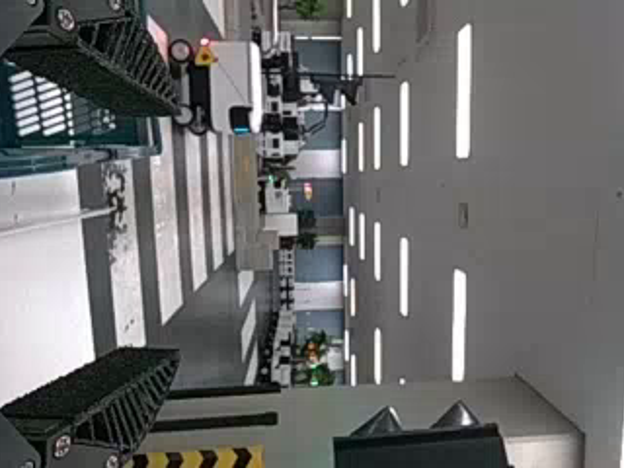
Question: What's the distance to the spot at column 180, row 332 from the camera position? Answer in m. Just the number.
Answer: 3.66

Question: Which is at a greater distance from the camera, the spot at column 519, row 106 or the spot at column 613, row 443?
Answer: spot at column 519, row 106

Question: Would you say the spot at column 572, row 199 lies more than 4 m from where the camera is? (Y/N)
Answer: N

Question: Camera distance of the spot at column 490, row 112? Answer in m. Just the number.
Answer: 3.56

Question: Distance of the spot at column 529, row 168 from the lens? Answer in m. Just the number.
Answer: 2.96

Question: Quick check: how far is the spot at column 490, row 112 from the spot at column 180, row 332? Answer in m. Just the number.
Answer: 3.26

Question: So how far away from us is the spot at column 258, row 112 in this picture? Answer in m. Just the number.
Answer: 3.69

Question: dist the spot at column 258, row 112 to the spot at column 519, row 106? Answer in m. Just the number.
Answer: 2.11

